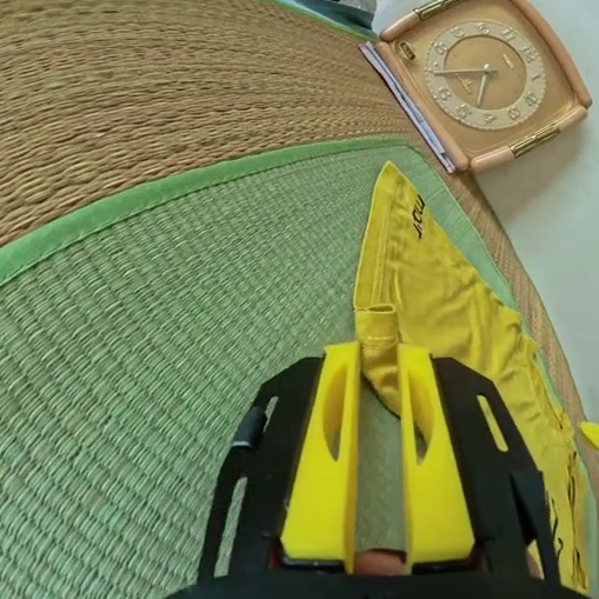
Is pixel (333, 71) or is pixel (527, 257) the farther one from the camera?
Pixel (527, 257) is more distant.
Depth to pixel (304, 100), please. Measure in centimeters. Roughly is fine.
Pixel (304, 100) sits about 29 cm away.
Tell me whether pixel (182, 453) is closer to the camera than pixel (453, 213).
Yes
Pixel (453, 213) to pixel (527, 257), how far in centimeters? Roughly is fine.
About 37 cm, straight-line.
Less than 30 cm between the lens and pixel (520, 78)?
No
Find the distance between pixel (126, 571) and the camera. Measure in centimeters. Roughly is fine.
Maybe 8 cm.
